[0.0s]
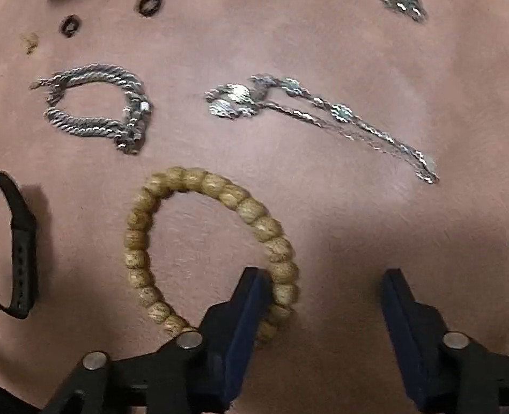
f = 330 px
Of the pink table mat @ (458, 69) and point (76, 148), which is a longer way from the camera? point (76, 148)
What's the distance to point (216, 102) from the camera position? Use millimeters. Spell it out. one hundred thirty-two millimetres
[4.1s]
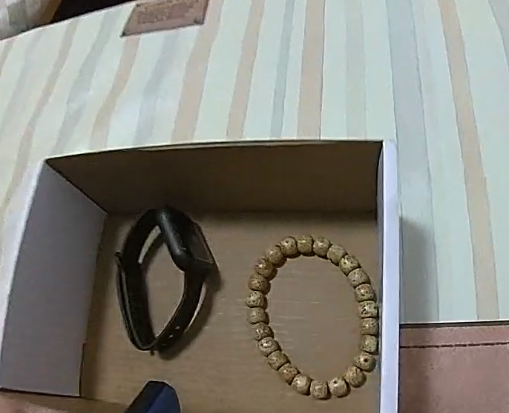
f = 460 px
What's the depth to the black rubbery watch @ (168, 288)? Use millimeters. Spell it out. two hundred fifty-five millimetres
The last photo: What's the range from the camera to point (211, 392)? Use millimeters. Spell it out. two hundred twenty-six millimetres
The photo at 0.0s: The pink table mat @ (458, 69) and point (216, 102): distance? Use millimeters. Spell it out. one hundred four millimetres
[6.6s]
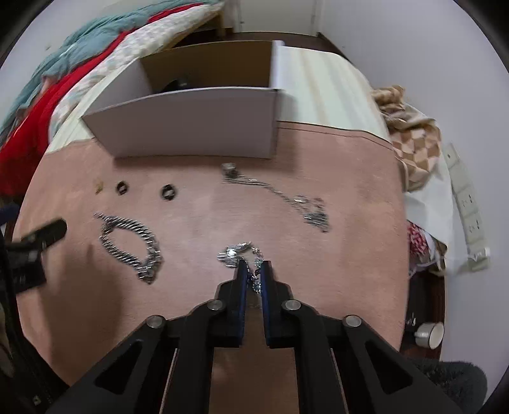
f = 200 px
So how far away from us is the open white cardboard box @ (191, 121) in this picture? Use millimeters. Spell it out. one hundred thirty-one millimetres
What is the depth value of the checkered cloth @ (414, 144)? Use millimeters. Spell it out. four hundred sixty-two millimetres
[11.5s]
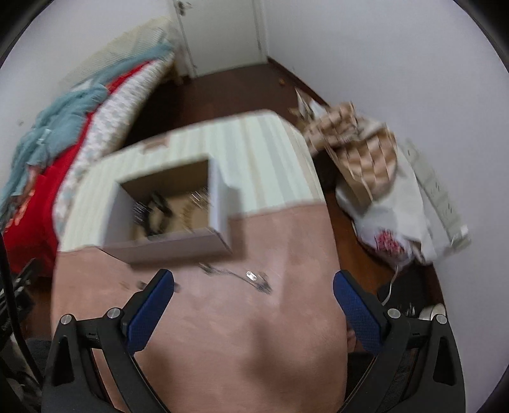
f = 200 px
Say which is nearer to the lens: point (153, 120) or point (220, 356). point (220, 356)
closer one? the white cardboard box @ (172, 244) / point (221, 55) the white cardboard box @ (172, 244)
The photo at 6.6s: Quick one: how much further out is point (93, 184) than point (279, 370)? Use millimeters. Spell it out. sixty-one millimetres
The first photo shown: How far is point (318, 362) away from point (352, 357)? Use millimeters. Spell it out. fourteen millimetres
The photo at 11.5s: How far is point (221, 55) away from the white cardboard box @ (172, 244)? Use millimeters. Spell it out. two thousand three hundred seventy-seven millimetres
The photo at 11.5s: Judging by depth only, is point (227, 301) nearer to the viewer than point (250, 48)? yes
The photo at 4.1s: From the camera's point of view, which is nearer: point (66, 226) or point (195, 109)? point (66, 226)
